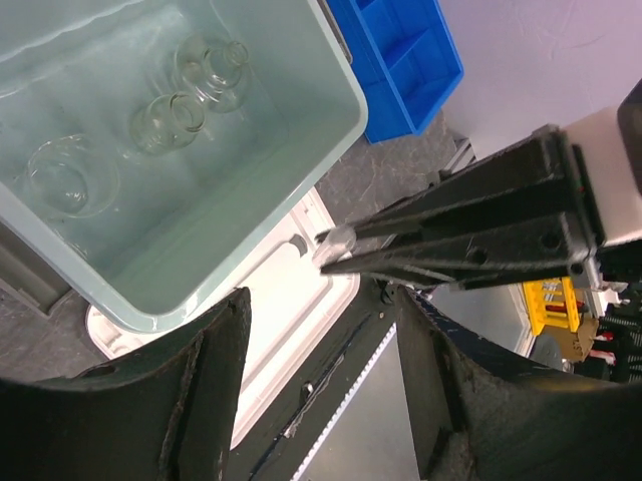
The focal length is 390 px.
The distance from the camera to pixel (208,35) is 390 mm.
The z-distance from the camera to pixel (173,326) is 250 mm.
Of the pair pixel (504,241) and pixel (89,245), the one farther out is pixel (89,245).
Of pixel (142,199) and pixel (433,211), the camera is farther from pixel (142,199).
From the viewpoint of this photo, pixel (339,134) is 370 mm away.
